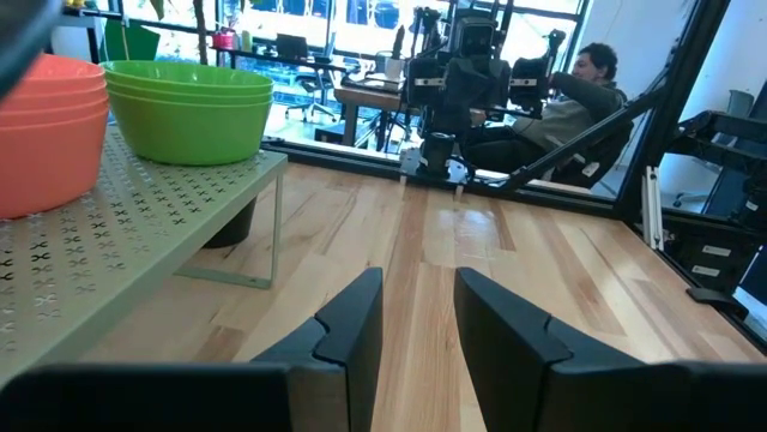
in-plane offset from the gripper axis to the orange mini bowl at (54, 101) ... 16 cm to the left, then 5 cm up
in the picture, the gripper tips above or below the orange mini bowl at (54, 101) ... below
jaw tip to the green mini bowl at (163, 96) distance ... 22 cm
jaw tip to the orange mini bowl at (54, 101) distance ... 18 cm
